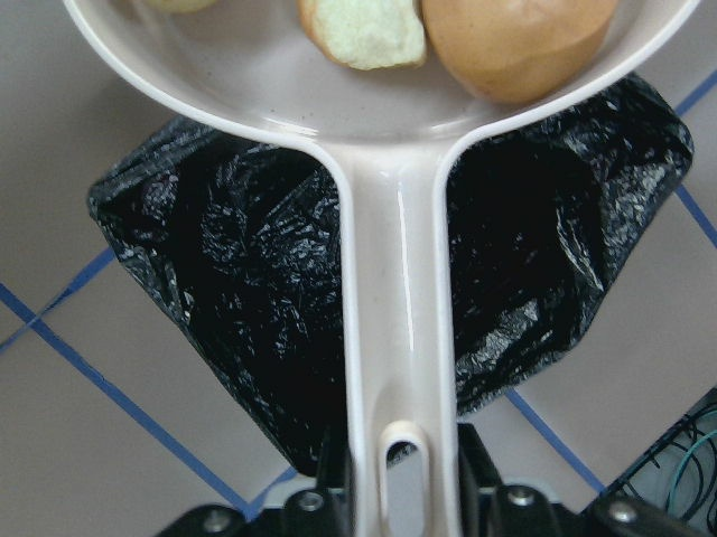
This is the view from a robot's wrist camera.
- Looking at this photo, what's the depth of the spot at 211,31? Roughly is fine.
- 19cm.
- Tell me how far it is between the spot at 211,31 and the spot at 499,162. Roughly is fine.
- 19cm.
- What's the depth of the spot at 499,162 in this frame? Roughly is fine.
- 31cm.
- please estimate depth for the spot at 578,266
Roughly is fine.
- 30cm.
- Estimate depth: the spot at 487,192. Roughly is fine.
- 32cm.
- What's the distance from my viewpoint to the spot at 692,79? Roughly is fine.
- 46cm.
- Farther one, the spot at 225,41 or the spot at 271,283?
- The spot at 271,283.
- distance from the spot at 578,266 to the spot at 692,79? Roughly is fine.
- 29cm.
